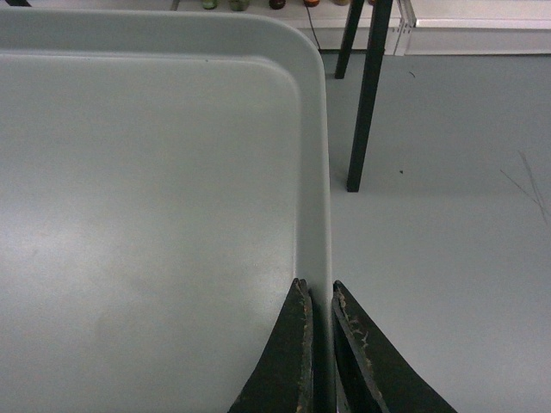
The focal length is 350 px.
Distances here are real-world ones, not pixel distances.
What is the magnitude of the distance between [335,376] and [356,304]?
2.0 centimetres

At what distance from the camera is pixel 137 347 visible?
0.314ft

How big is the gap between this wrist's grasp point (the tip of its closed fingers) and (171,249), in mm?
46

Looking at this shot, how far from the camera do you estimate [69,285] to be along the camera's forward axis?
0.103 meters

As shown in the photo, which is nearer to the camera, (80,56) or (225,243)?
(225,243)

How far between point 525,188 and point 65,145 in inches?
50.65

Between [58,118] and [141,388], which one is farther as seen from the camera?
[58,118]

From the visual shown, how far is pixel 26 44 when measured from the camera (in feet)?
0.495

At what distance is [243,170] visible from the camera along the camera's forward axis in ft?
0.409

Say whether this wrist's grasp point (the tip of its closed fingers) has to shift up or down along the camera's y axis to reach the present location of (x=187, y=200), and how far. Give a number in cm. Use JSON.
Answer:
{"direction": "up", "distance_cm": 2.7}

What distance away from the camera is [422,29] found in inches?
52.64

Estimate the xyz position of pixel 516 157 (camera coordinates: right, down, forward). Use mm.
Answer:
(793, -179, 1148)

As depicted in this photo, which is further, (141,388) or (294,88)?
(294,88)

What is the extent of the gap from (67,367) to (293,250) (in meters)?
0.072

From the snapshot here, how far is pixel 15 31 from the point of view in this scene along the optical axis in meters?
0.149

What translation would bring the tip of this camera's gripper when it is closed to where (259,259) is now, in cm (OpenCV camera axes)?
(-1.6, -0.8, 0.8)

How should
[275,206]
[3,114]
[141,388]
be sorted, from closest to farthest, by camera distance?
[141,388], [275,206], [3,114]

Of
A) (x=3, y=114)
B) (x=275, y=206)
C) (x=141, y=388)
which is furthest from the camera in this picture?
(x=3, y=114)

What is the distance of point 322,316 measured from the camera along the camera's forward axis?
91 mm

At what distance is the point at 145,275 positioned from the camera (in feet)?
0.345

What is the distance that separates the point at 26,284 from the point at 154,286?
1.55 inches

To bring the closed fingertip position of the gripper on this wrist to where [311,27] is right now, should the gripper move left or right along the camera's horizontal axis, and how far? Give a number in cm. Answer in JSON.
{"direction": "right", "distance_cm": 10.5}

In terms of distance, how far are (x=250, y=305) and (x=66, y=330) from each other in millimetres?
53

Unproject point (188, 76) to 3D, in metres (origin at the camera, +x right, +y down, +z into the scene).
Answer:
(-0.040, -0.058, 0.146)

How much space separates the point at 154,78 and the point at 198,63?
2.0 cm

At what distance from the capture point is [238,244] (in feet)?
0.363

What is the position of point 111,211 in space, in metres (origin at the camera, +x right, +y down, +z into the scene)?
(-0.057, 0.000, 0.115)
